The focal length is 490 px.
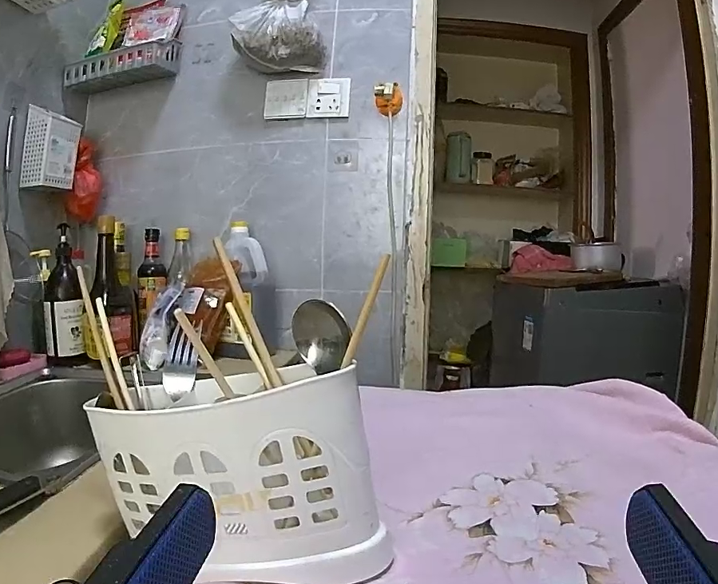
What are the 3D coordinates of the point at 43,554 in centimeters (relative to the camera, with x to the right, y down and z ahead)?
(-22.4, 16.8, 24.8)

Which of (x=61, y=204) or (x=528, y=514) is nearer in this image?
(x=528, y=514)

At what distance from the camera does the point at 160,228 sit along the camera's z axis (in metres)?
0.97

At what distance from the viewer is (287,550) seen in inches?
10.03

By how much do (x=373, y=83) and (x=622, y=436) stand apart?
779 mm

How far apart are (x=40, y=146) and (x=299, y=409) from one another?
853 millimetres

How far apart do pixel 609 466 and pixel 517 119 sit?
210.0 cm

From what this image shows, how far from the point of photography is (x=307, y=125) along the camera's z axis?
36.74 inches

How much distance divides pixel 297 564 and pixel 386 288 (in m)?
0.72

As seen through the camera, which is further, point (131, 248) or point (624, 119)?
point (624, 119)

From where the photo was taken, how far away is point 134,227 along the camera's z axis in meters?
0.98

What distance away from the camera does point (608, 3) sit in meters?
1.71

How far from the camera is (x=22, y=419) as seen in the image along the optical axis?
64.5 cm

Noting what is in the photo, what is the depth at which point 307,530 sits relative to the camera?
256mm

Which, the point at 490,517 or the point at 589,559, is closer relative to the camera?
the point at 589,559

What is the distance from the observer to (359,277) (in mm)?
948

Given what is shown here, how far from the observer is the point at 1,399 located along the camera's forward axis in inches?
24.16

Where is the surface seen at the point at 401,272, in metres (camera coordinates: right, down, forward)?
(0.081, -0.039, 0.946)

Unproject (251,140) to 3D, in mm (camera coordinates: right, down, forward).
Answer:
(-221, -308, 944)

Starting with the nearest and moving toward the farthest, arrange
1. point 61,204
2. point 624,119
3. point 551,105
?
1. point 61,204
2. point 624,119
3. point 551,105

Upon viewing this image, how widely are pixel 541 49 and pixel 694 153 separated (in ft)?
4.54

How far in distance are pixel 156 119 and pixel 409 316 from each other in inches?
27.23

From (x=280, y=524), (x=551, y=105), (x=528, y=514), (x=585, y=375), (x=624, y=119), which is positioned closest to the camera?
(x=280, y=524)
